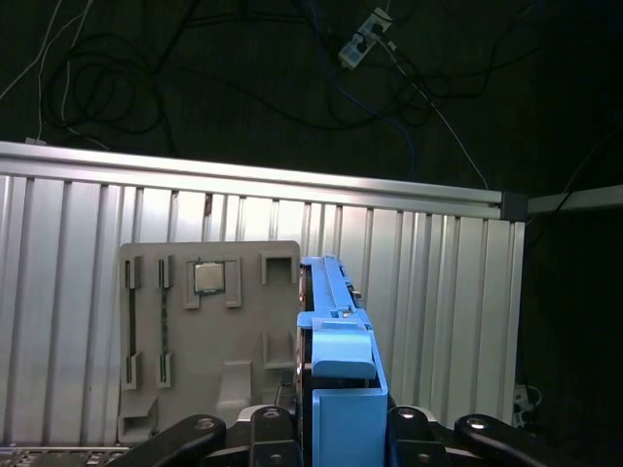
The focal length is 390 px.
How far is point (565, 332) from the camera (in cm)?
147.5
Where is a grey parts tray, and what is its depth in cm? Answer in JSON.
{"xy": [186, 341], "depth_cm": 44.6}
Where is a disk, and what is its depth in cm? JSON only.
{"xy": [341, 380], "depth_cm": 10.8}
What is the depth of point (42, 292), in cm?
43.2
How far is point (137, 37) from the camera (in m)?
1.244
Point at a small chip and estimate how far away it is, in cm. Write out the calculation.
Position in the image: (206, 277)
Edges: (208, 263), (209, 293)
Apparent size = sqrt((209 - 208)^2 + (293 - 263)^2) = 30 px
Real size: about 3.5 cm
Distance from the camera = focal length * real size / apparent size = 390 * 3.5 / 30 = 45.5 cm
